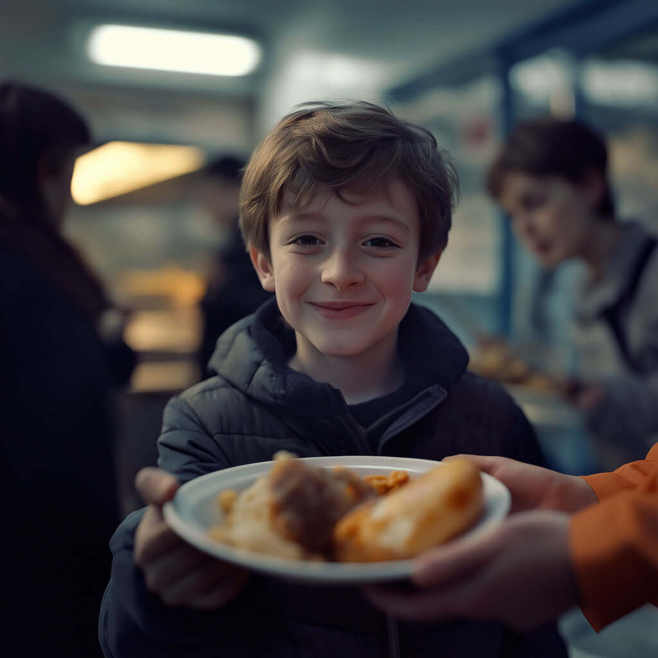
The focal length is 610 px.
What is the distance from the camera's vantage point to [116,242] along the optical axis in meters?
3.48

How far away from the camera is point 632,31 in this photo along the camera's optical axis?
192cm

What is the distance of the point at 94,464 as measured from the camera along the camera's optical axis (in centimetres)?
94

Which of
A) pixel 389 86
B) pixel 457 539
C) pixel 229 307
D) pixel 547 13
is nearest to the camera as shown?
pixel 457 539

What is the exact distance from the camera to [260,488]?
463 millimetres

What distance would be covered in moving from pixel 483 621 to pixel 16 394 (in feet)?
2.36

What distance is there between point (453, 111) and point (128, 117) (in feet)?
6.80

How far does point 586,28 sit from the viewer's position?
2.01 metres

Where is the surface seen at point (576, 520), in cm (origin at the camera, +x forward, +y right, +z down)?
(42, 17, 13)

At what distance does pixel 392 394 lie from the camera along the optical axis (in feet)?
2.09

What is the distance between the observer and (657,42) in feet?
6.13

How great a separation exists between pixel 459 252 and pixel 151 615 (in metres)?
2.11

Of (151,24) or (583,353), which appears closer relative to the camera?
(583,353)

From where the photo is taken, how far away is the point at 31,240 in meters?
0.92

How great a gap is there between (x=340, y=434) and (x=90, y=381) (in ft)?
1.75

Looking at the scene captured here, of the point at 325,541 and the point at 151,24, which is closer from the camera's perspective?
the point at 325,541

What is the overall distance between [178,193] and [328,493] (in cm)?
282

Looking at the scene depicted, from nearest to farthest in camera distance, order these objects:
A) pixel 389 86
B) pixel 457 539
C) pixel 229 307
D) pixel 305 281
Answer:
pixel 457 539
pixel 305 281
pixel 229 307
pixel 389 86

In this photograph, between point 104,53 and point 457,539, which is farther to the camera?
point 104,53

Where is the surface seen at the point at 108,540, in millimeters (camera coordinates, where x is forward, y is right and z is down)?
(614, -221, 212)

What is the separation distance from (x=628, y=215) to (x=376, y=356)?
1.70m

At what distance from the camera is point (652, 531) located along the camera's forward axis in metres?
0.42

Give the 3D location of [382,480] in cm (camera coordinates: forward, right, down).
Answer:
(50, 4, 12)
